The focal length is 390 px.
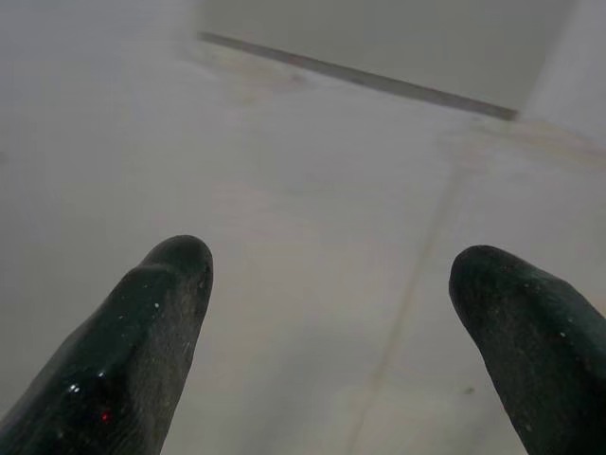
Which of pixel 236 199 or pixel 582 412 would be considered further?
pixel 236 199

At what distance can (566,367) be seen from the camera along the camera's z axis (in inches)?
2.44

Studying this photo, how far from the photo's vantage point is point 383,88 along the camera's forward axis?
34.6 centimetres

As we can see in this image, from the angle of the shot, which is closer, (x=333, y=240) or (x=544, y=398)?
(x=544, y=398)

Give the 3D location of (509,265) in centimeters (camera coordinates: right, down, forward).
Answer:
(4.3, 0.9, 8.4)

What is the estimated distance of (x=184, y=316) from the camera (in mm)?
81

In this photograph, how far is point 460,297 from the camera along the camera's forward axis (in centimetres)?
9.7

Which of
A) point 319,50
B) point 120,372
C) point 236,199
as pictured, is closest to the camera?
point 120,372

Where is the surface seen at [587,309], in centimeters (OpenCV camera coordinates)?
(4.9, 1.5, 6.8)

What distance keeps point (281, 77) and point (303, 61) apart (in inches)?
0.94

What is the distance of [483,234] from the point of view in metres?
0.412

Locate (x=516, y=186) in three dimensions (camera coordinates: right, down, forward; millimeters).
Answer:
(204, -39, 383)

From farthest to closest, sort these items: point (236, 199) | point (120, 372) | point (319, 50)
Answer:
point (236, 199) > point (319, 50) > point (120, 372)

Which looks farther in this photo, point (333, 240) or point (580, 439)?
point (333, 240)

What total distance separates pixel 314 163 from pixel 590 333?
0.335m

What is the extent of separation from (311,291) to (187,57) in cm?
28.0

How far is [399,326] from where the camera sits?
18.94 inches

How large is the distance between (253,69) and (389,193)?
0.176 meters

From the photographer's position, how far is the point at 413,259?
43.3cm

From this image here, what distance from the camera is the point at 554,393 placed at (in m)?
0.064

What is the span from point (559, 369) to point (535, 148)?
0.358m

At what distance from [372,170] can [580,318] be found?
1.073 ft

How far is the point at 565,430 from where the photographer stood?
6.2 centimetres
